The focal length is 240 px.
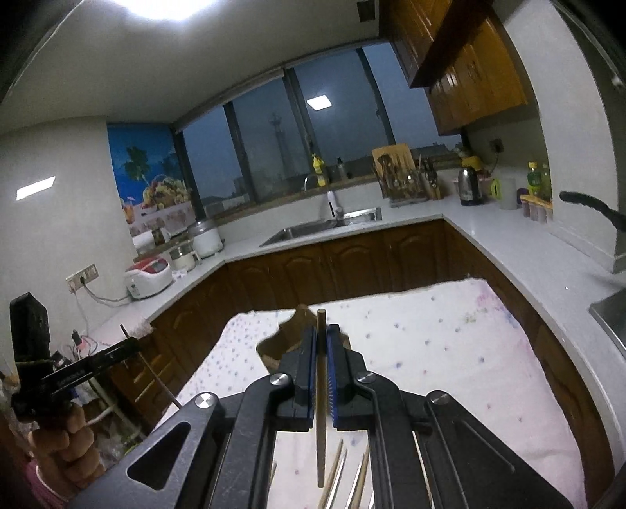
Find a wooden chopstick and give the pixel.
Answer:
[321,325]

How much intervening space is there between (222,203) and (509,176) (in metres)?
2.463

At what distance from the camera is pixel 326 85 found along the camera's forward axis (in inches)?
64.24

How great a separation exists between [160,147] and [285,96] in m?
1.320

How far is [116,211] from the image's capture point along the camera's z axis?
1260 mm

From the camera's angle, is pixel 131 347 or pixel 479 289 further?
pixel 479 289

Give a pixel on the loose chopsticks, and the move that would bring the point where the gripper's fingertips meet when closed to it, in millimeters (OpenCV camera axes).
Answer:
[336, 465], offset (26, 255, 139)

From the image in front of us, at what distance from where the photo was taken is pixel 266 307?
168.1 centimetres

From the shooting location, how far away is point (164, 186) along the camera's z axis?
1.866 metres

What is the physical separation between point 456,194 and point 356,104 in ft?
3.580

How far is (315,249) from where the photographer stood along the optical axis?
143.3 cm

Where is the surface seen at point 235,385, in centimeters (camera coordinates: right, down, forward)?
(-19.2, 27.2, 49.2)

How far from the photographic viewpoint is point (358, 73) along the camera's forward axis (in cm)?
152.9

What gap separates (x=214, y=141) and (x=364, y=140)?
1.449 metres

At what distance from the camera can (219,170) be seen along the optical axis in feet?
6.946

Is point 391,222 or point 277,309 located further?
point 277,309

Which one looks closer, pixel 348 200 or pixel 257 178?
pixel 348 200

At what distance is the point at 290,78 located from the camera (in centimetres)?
163.5

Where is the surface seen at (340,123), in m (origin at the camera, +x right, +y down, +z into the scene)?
(0.190, -1.211, 1.750)
